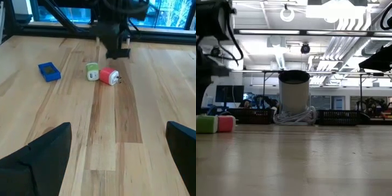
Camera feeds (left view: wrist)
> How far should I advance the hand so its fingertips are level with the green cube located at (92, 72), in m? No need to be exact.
Approx. 0.30 metres.
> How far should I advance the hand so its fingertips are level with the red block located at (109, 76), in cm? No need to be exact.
29 centimetres in the pointing direction.
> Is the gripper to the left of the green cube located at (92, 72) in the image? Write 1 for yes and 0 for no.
0
